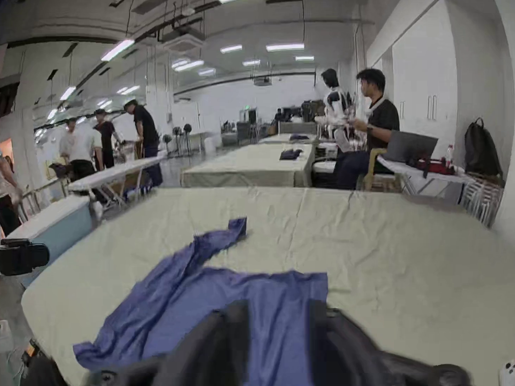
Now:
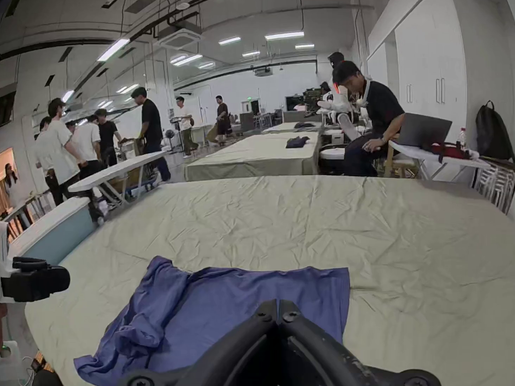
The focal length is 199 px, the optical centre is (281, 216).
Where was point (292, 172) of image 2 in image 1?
[284, 183]
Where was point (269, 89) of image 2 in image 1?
[267, 99]
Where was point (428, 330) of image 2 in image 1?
[399, 330]
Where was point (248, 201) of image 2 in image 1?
[240, 209]
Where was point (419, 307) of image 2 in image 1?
[391, 309]
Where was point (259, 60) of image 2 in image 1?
[258, 69]
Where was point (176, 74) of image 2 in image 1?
[177, 79]
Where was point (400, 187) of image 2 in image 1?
[384, 201]
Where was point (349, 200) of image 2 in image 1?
[334, 211]
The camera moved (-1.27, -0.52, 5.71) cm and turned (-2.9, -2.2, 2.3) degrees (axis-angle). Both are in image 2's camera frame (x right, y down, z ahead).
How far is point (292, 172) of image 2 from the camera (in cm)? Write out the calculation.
Match in image 1: (284, 183)
Lens distortion: small
Without the rotation = (284, 183) rotated by (2.9, 2.2, -2.3) degrees = (290, 172)
Shift in x = 290 - 292 = -2 px, too small to triangulate
Estimated depth ~ 147.1 cm
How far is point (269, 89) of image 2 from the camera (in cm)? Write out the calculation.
Match in image 1: (267, 99)
Lens distortion: too large to triangulate
Estimated depth ~ 653.1 cm
